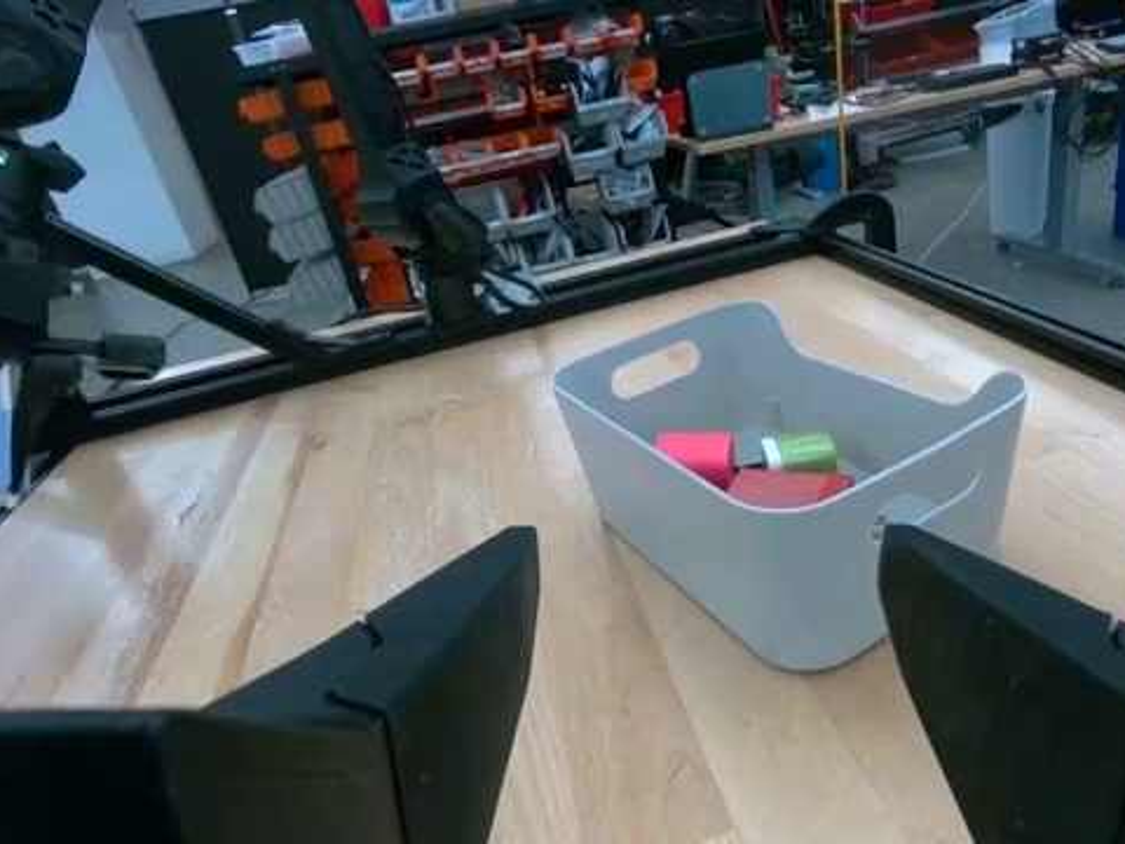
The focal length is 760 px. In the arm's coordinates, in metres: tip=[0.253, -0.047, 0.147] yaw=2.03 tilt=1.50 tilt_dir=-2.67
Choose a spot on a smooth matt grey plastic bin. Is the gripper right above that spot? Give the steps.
Smooth matt grey plastic bin: pixel (774, 566)
Spot straight below the gripper: below the image
Error right in the image ≈ 0.020 m
Error up in the image ≈ 0.124 m
Image right, in the arm's axes = (cos(yaw), sin(yaw)) = (cos(2.03), sin(2.03)) = (-0.443, 0.896)
Image up, in the arm's axes = (-sin(yaw), cos(yaw)) = (-0.896, -0.443)
Move = error right × image right + error up × image up = 0.020 × (-0.443, 0.896) + 0.124 × (-0.896, -0.443) = (-0.120, -0.037) m
Goal = tip + move = (0.253, -0.047) + (-0.120, -0.037) = (0.133, -0.084) m
Length of the move = √((-0.120)² + (-0.037)²) = 0.126 m
Lined up (within 0.02 m)? 0.126 ≥ 0.02, so no
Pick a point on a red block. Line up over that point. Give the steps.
Red block: pixel (701, 448)
Spot straight below the gripper: below the image
Error right in the image ≈ 0.002 m
Error up in the image ≈ 0.260 m
Image right, in the arm's axes = (cos(yaw), sin(yaw)) = (cos(2.03), sin(2.03)) = (-0.443, 0.896)
Image up, in the arm's axes = (-sin(yaw), cos(yaw)) = (-0.896, -0.443)
Move = error right × image right + error up × image up = 0.002 × (-0.443, 0.896) + 0.260 × (-0.896, -0.443) = (-0.234, -0.113) m
Goal = tip + move = (0.253, -0.047) + (-0.234, -0.113) = (0.019, -0.160) m
Length of the move = √((-0.234)² + (-0.113)²) = 0.260 m
Lined up before moving (within 0.02 m)? 0.260 ≥ 0.02, so no
